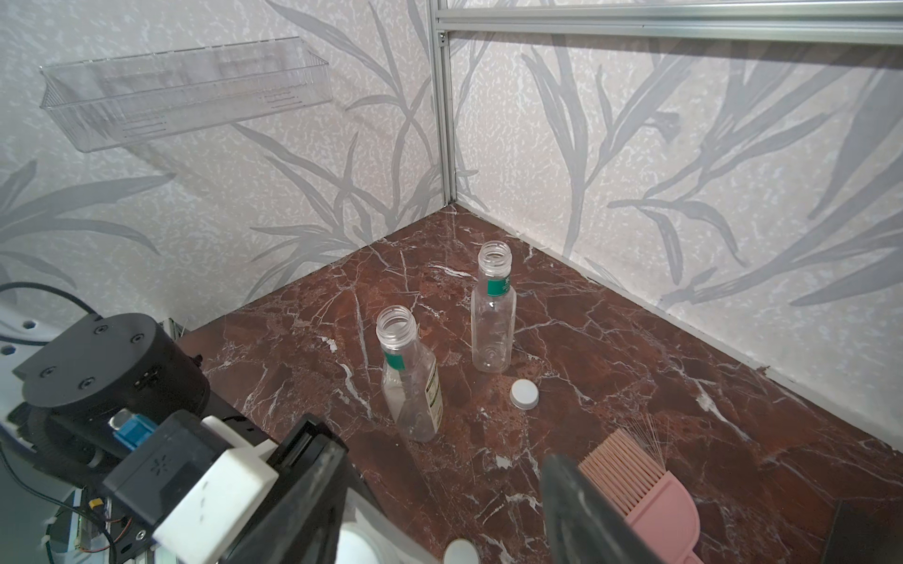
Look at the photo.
<question>Answer up or down. In the frame, which way is the white cap at (525, 392) from the pink brush at (644, 490)?</question>
<answer>Up</answer>
<question>Say left or right: where is the gripper relative to the white cap at (525, 392) in the picture?</question>
<answer>Left</answer>
<question>On which side of the pink brush at (644, 490) do the gripper's jaws appear in the photo, left or right?</question>
<answer>Left</answer>
